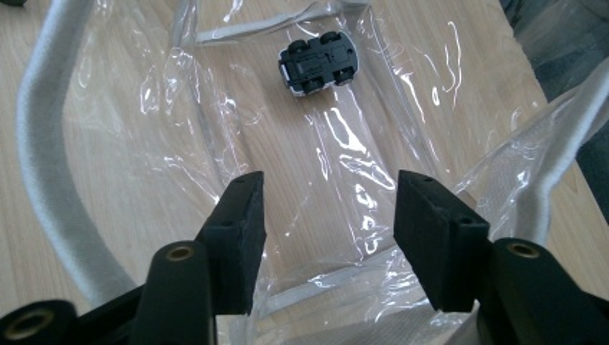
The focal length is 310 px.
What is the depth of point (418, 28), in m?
0.326
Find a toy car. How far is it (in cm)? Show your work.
Position in the image: (319, 62)
Edges: (282, 73), (355, 52)
Size in the image = sqrt((355 - 282)^2 + (73 - 52)^2) = 76 px
Physical size ≈ 6.5 cm
Depth = focal length * physical size / size in the image = 310 * 6.5 / 76 = 26.5 cm
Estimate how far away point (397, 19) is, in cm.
32.3
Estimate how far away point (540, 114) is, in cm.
32.9
